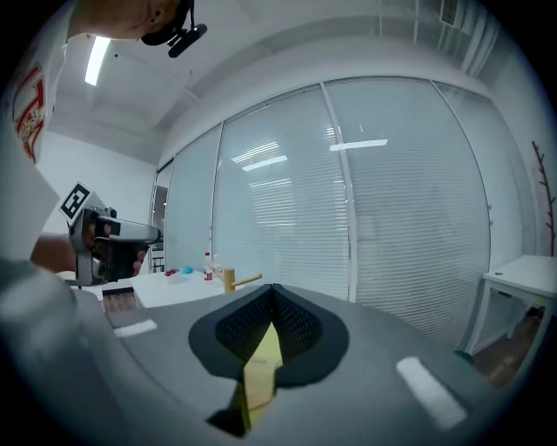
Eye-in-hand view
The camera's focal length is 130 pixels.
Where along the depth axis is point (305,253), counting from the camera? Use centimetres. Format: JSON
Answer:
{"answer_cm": 75.9}
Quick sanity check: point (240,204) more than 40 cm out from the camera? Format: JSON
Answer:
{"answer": true}
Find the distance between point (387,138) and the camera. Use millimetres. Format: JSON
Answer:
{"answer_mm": 583}
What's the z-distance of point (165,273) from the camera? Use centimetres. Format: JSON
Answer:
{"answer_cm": 72.4}
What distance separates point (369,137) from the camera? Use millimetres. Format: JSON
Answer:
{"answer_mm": 635}
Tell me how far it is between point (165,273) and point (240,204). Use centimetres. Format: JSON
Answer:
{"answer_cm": 75.9}
